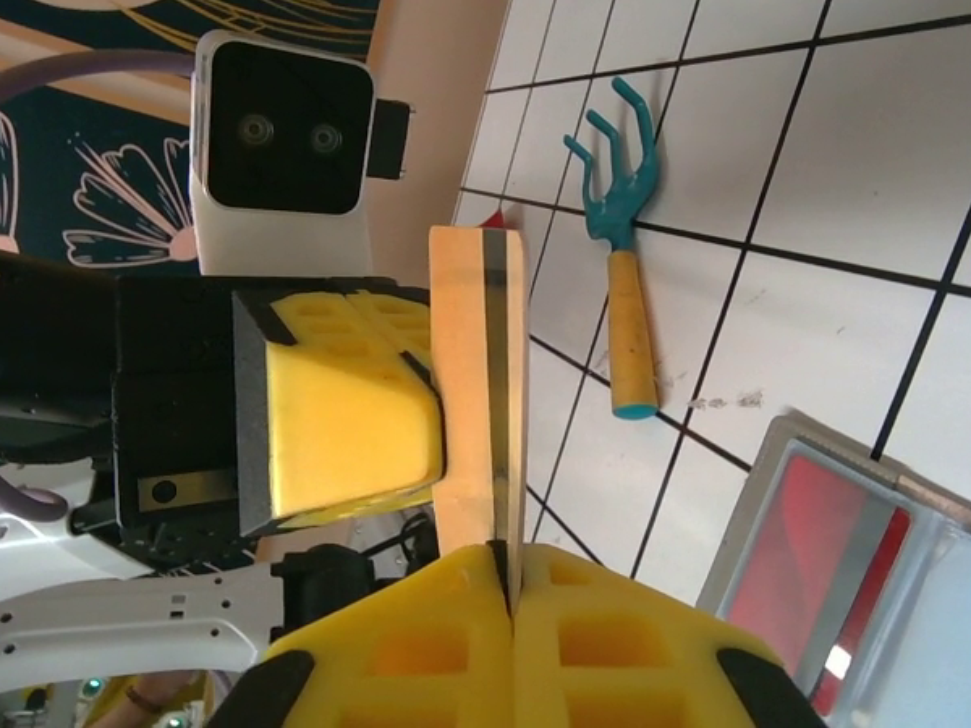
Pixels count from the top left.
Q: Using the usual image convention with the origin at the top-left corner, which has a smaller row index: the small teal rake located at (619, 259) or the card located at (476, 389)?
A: the small teal rake
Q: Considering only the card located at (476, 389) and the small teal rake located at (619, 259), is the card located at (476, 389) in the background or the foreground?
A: the foreground
